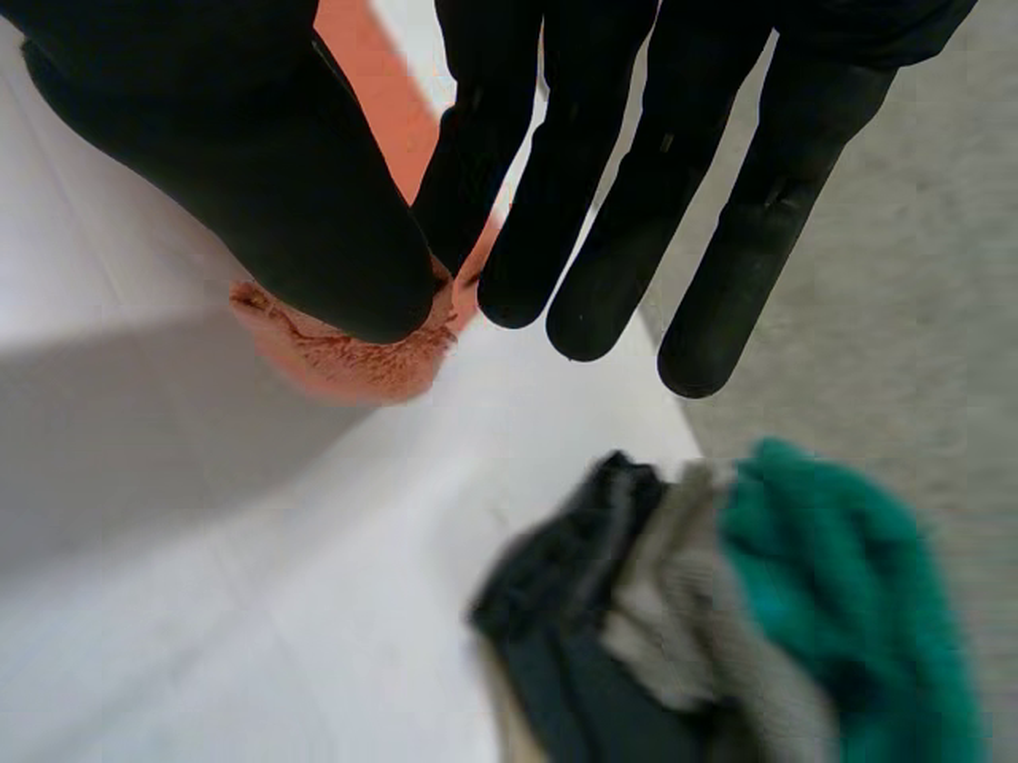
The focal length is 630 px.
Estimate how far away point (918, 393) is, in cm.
59.4
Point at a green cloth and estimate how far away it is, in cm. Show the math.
Location: (832, 560)
Edges: (774, 641), (935, 573)
Size in pixels = √((935 − 774)² + (641 − 573)²) = 175 px
Actual size ≈ 7.4 cm
Depth = focal length × actual size ÷ size in pixels = 630 × 7.4 ÷ 175 = 26.6 cm
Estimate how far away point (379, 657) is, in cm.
27.8
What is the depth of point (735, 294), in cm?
11.9
